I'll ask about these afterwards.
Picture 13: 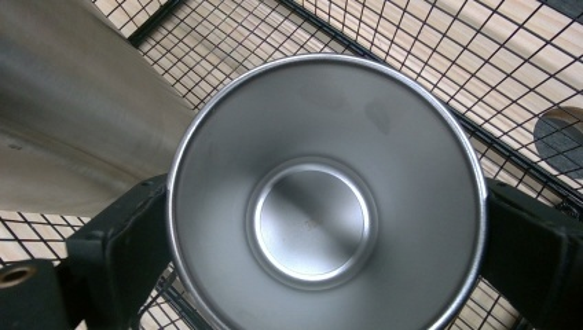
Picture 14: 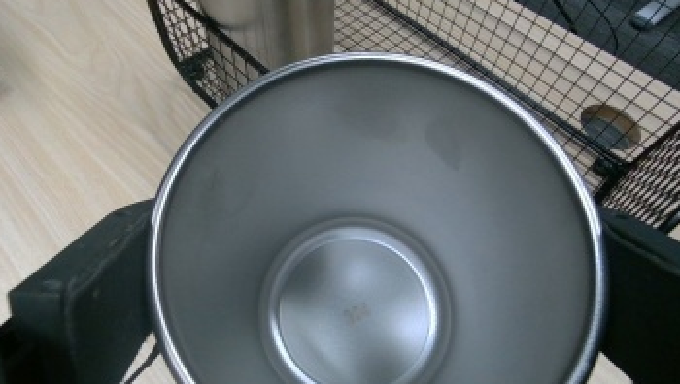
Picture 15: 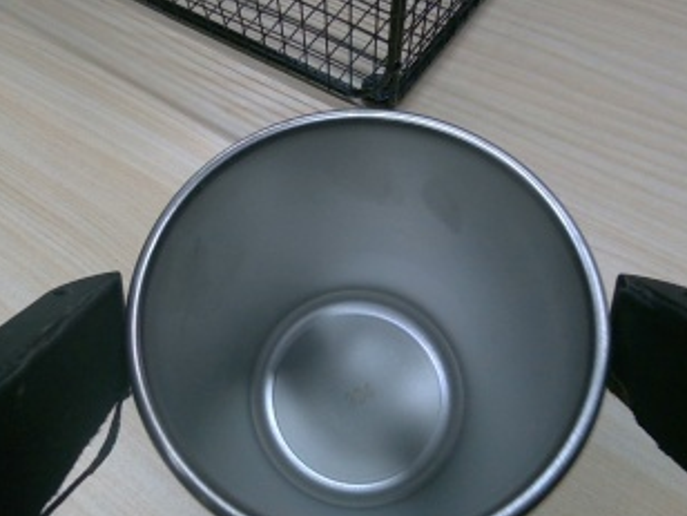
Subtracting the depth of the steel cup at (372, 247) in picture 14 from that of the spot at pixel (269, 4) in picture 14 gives 118 mm.
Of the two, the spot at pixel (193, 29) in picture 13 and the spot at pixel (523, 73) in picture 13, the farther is the spot at pixel (193, 29) in picture 13.
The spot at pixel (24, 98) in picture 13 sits 82 mm from the camera.
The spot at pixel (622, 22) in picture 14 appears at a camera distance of 1368 mm.
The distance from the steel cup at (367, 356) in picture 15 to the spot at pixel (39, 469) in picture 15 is 71 mm.
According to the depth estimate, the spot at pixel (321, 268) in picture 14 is 116 mm from the camera.
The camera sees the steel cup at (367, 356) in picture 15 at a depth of 116 mm.
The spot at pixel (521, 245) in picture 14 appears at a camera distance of 94 mm.
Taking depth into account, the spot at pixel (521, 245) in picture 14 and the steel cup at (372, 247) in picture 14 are 40 mm apart.
